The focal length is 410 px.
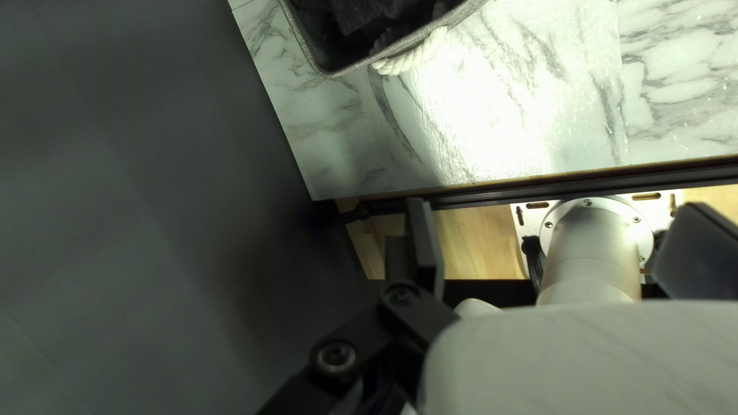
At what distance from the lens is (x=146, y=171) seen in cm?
47.6

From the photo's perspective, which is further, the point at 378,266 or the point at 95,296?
the point at 378,266

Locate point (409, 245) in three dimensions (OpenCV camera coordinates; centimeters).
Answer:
(1.2, 0.8, 12.5)

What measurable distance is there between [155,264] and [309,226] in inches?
10.60

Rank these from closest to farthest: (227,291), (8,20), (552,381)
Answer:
1. (552,381)
2. (8,20)
3. (227,291)

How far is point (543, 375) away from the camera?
0.064m

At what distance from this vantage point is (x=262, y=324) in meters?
0.593

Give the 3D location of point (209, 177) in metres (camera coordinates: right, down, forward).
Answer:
(-0.212, -0.053, 0.544)

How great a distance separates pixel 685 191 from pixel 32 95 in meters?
0.679

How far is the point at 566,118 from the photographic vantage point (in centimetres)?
47.0

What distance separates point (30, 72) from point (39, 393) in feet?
0.992

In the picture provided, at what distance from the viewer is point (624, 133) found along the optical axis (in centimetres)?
45.1

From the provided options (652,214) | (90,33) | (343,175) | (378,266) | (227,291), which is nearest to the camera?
(90,33)

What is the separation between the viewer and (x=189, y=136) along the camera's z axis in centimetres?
52.6

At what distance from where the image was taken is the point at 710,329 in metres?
0.071

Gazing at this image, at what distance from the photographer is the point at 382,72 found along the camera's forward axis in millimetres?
476

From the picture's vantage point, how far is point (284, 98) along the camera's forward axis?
631 millimetres

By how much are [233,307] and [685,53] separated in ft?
1.906

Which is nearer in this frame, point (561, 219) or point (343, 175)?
point (561, 219)

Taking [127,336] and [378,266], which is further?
[378,266]

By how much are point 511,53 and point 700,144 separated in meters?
0.215

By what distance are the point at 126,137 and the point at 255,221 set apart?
7.79 inches

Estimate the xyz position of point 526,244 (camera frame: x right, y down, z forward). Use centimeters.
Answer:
(21.5, 3.7, 57.2)
